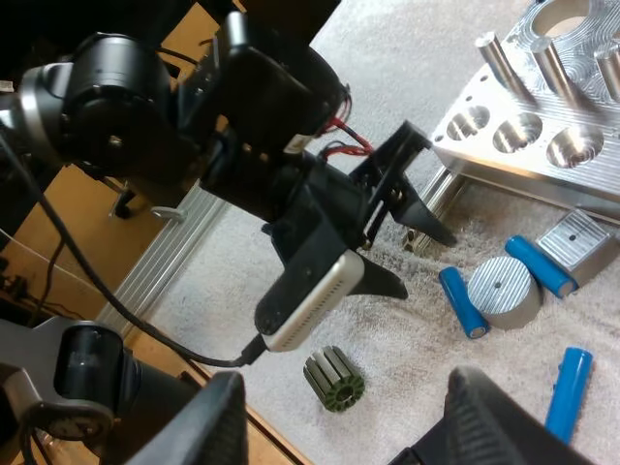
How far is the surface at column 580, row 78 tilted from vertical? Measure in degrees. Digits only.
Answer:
89
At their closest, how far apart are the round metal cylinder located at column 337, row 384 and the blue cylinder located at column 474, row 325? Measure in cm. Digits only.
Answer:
9
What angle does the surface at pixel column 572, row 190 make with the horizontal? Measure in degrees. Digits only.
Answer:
83
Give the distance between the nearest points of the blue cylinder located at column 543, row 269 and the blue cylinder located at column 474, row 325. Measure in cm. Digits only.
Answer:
4
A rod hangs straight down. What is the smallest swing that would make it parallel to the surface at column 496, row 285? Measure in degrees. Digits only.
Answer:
88
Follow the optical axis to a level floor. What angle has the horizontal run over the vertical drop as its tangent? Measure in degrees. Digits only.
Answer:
51
